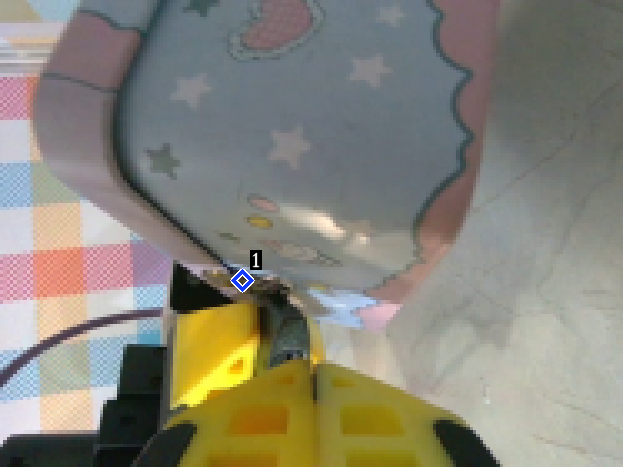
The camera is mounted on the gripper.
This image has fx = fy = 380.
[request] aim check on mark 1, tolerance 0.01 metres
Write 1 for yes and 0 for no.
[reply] 0
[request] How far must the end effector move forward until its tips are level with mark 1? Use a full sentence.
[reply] The along-axis distance from the fingertips to mark 1 works out to 0.030 metres.
